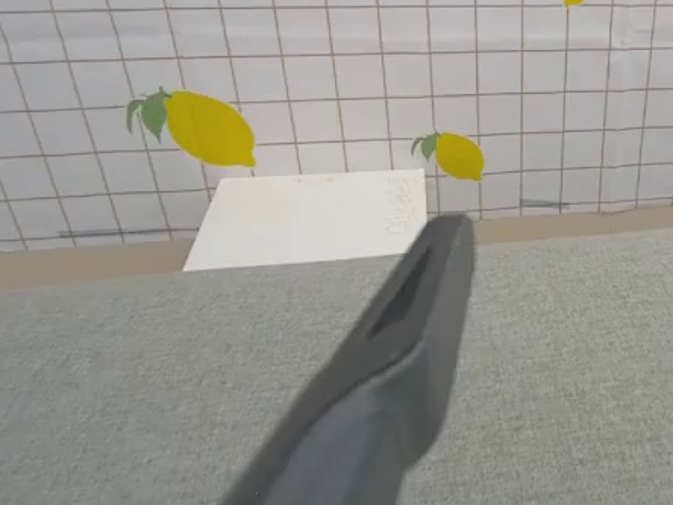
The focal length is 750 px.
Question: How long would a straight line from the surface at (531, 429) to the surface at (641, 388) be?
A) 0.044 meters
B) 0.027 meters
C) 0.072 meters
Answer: A

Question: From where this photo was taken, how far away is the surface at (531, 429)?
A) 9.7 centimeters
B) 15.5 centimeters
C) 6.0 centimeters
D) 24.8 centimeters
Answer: D

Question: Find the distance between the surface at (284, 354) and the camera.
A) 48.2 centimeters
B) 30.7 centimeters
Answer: B

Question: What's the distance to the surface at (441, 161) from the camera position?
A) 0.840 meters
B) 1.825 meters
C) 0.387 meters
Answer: A

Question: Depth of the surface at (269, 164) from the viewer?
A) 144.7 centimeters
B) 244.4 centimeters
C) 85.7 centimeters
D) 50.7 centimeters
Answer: C

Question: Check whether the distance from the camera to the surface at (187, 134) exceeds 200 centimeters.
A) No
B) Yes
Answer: A

